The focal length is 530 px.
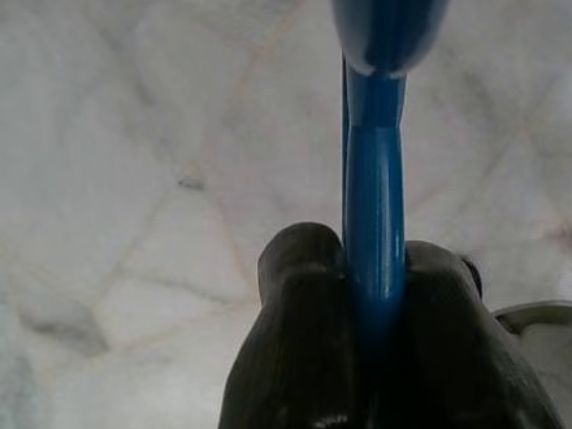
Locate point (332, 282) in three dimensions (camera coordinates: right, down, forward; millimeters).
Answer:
(6, 9, 74)

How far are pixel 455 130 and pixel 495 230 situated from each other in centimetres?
13.2

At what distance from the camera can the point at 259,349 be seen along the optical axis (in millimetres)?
67

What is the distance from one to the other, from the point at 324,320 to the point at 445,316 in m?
0.016

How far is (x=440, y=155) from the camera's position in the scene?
62.9 centimetres

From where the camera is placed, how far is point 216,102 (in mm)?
673

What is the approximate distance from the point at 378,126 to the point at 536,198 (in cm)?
62.1

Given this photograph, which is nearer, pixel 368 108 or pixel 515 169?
pixel 368 108

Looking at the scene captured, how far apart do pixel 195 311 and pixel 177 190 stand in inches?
6.23

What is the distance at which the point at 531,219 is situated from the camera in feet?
2.059

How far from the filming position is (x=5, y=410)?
73.4 cm

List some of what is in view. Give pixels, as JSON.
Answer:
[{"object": "blue hanger", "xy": [375, 185]}]

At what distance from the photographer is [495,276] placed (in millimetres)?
637

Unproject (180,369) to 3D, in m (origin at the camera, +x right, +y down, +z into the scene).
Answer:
(-0.137, 0.202, 0.701)

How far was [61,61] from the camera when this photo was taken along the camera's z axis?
27.60 inches

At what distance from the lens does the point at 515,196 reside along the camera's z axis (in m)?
0.626

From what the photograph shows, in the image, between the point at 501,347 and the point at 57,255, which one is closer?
the point at 501,347
